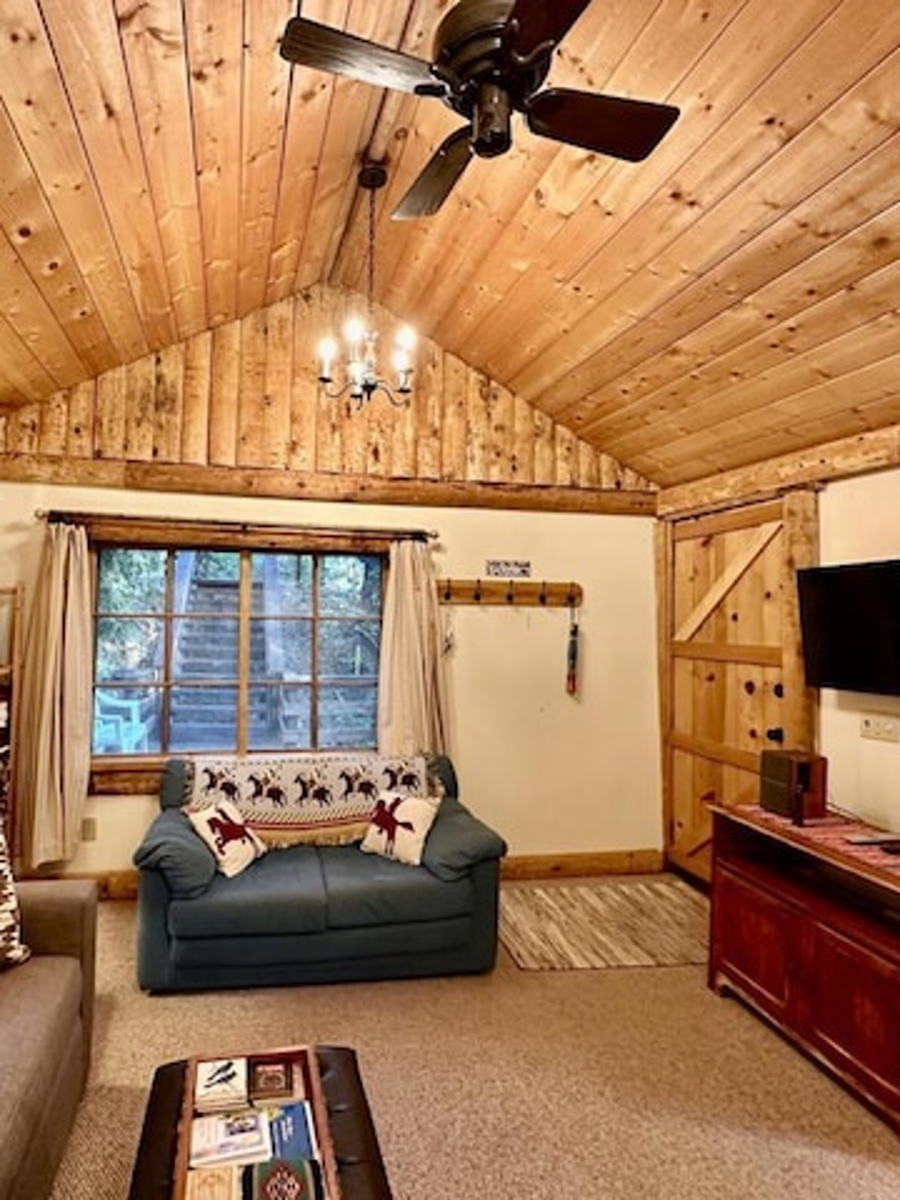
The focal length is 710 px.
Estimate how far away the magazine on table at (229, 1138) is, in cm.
148.0
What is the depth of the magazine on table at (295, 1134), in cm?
150.2
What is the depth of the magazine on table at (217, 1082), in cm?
165.9
